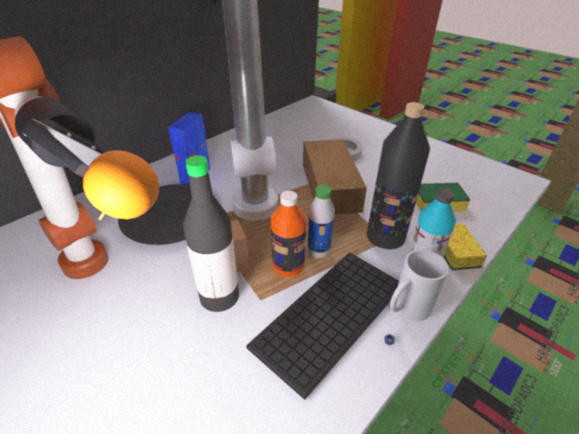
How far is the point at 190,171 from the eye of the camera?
0.54 m

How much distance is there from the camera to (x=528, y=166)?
2285 millimetres

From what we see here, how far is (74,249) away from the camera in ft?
2.42

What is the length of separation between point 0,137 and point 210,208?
22.21 inches

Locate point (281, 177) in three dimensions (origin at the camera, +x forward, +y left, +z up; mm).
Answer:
(1055, 23, 109)

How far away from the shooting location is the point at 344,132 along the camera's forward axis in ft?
4.16

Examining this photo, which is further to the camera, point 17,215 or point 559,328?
point 559,328

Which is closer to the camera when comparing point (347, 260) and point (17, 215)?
point (347, 260)

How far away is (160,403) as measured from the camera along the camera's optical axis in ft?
1.90

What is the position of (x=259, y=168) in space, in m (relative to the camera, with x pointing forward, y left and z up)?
(0.830, 0.065, 0.106)

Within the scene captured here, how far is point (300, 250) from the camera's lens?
0.74m

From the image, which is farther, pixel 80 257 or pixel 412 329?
pixel 80 257

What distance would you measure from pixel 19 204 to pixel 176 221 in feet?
1.21

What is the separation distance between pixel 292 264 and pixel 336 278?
3.61 inches

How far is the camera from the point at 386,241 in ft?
2.71

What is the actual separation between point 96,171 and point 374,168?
845 millimetres

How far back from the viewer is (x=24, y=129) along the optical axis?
0.42m

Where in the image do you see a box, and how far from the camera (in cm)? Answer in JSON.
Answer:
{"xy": [188, 142], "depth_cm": 94.9}

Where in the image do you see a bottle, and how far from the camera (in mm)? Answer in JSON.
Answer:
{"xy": [288, 236], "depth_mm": 705}
